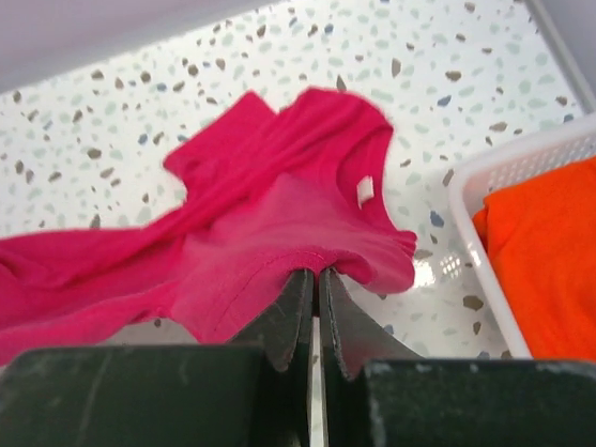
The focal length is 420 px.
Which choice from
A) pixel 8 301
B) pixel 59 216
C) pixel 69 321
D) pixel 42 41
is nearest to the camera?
pixel 69 321

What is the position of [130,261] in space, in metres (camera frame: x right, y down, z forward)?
(-0.202, 0.046, 0.517)

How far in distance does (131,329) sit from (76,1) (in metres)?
0.439

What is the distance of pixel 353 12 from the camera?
1.897 ft

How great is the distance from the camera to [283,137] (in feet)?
1.682

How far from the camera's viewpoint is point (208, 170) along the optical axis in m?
0.529

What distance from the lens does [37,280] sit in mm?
520

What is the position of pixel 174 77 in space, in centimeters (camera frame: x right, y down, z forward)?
(-17.2, -20.5, 60.0)

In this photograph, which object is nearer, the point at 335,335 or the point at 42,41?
the point at 335,335

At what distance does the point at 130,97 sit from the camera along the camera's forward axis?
603mm

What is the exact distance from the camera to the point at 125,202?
0.555 m

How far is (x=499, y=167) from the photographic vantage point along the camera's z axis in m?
0.378

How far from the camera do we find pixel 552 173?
38.3 cm

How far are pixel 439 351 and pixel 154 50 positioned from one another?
55.8 centimetres

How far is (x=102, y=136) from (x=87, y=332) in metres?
0.272

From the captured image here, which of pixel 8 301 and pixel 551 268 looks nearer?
pixel 551 268

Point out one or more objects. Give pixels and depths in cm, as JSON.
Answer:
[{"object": "orange shirt", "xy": [568, 251], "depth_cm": 35.6}, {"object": "basket", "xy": [525, 160], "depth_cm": 37.9}]

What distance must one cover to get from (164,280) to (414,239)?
0.961 feet
